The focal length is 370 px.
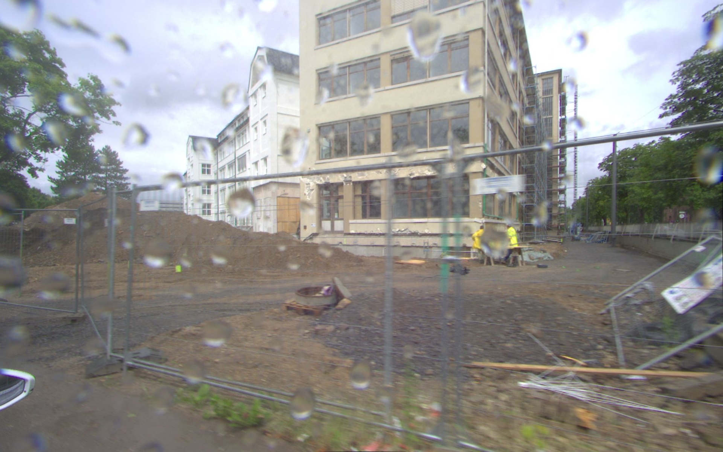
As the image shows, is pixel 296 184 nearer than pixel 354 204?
No

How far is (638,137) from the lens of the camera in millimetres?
1961

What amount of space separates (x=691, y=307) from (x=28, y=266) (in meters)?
19.1

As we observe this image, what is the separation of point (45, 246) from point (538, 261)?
2311cm

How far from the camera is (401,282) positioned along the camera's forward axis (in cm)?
1104

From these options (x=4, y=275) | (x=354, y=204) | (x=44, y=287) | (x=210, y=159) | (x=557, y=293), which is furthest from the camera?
(x=210, y=159)

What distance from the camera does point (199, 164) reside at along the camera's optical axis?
2986 inches

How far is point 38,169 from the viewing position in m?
20.2

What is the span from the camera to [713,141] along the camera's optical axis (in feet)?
71.0

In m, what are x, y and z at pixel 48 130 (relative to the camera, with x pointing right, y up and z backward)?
(-13.16, 4.12, -15.54)

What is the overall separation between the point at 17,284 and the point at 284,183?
29.9m

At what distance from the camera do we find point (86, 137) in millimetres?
17119

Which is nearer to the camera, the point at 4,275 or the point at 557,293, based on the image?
the point at 557,293

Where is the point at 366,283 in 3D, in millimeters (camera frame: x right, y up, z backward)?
(147, -1447, -11015)

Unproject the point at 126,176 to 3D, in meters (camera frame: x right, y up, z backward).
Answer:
(-45.69, 10.45, -71.83)

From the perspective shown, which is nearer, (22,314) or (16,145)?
(22,314)

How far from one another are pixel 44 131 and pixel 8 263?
537 cm

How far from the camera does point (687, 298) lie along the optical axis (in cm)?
510

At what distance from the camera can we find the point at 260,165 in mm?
41520

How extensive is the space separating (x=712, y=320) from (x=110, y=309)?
1000 centimetres

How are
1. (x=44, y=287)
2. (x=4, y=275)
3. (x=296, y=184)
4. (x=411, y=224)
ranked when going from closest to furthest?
1. (x=44, y=287)
2. (x=4, y=275)
3. (x=411, y=224)
4. (x=296, y=184)

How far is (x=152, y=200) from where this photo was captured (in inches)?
152

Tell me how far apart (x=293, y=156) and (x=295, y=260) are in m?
26.6
